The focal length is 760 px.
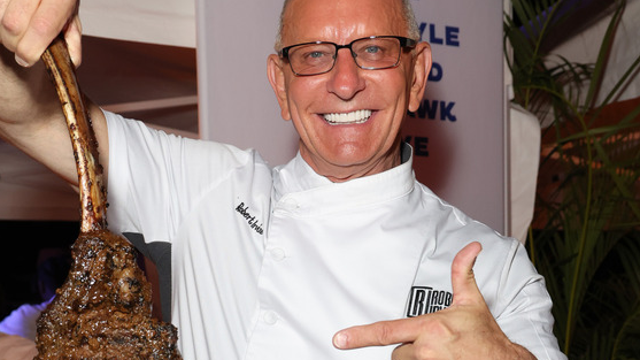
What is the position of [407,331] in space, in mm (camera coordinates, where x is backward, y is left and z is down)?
(-1289, -148, 258)

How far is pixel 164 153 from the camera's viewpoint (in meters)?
1.94

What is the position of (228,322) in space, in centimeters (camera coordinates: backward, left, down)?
(-188, 23, 36)

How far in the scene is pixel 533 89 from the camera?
475 centimetres

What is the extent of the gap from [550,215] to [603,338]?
760 millimetres

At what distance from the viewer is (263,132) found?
304 centimetres

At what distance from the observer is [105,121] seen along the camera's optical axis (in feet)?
5.91

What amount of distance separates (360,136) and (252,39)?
3.97 ft

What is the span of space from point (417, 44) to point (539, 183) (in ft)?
11.5

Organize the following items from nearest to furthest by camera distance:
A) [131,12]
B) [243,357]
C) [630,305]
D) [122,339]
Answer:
[122,339] → [243,357] → [131,12] → [630,305]

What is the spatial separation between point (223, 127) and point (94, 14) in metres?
0.65

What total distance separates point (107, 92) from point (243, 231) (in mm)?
3247

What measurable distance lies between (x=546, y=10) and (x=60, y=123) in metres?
3.39

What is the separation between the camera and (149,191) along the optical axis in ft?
6.17

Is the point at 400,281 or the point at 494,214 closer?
the point at 400,281

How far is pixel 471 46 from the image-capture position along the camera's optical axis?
3.68 metres

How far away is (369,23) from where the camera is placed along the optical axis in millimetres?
1960

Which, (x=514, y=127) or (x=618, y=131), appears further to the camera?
(x=618, y=131)

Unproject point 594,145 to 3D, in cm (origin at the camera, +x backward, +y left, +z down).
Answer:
(-421, -150, -19)

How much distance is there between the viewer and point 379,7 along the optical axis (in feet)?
6.51

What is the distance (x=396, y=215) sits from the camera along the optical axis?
6.71 ft

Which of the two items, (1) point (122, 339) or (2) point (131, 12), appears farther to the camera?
(2) point (131, 12)

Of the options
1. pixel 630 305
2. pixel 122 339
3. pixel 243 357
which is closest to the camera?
pixel 122 339
